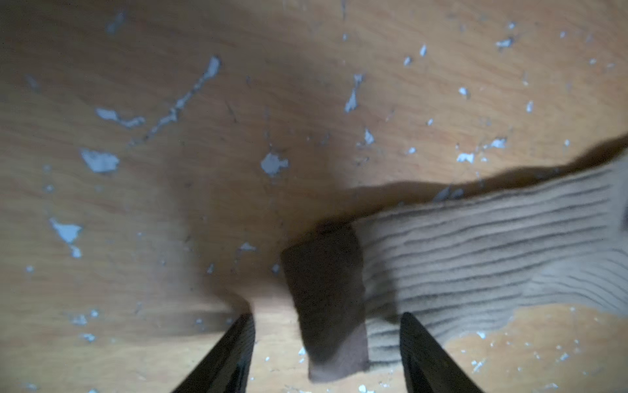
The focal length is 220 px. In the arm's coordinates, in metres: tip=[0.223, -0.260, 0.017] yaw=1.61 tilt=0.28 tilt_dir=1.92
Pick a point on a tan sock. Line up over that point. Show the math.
Tan sock: pixel (476, 259)
Going straight down, the gripper lands at: (315, 311)
Gap right in the picture ≈ 0.084 m
Gap up in the picture ≈ 0.013 m
Picture right, in the arm's axes = (cos(yaw), sin(yaw)) = (cos(1.61), sin(1.61)) = (-0.039, 0.999)
Picture up, in the arm's axes = (-sin(yaw), cos(yaw)) = (-0.999, -0.039)
Move = gap right · picture right + gap up · picture up = 0.084 · (-0.039, 0.999) + 0.013 · (-0.999, -0.039) = (-0.016, 0.083) m
Goal = tip + move = (0.223, -0.260) + (-0.016, 0.083) = (0.207, -0.177) m
Length of the move = √((-0.016)² + 0.083²) = 0.085 m
Already lined up (within 0.02 m)? 0.085 ≥ 0.02, so no
